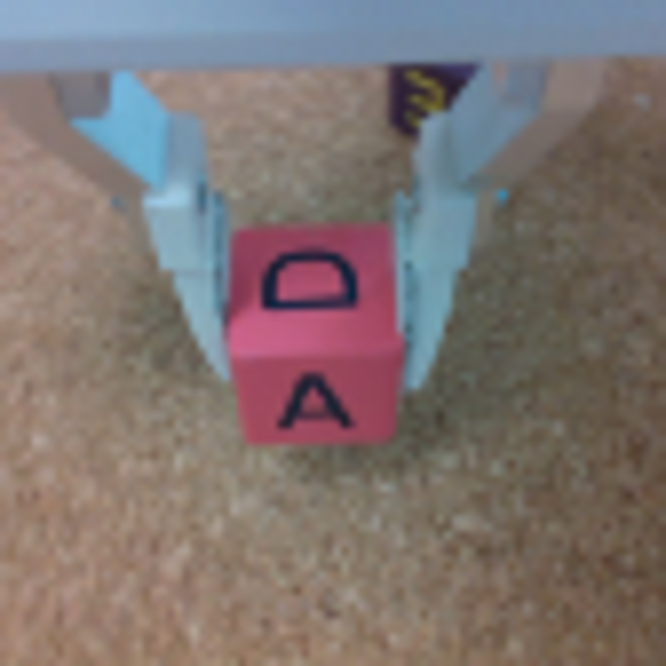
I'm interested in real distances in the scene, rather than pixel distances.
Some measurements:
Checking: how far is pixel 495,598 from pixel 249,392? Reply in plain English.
The distance of pixel 495,598 from pixel 249,392 is about 8.3 centimetres.
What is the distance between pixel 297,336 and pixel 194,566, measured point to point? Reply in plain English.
The vector from pixel 297,336 to pixel 194,566 has a length of 8.2 centimetres.
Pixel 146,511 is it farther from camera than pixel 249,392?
Yes.
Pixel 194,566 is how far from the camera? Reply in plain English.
The image puts pixel 194,566 at a depth of 21.7 centimetres.
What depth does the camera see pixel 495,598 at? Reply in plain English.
From the look of it, pixel 495,598 is 20.8 centimetres from the camera.
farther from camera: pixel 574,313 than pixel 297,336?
Yes.
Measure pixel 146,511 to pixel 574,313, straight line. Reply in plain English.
The segment joining pixel 146,511 and pixel 574,313 has a length of 13.8 centimetres.
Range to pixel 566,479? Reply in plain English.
Along the camera's viewing axis, pixel 566,479 is 22.4 centimetres out.
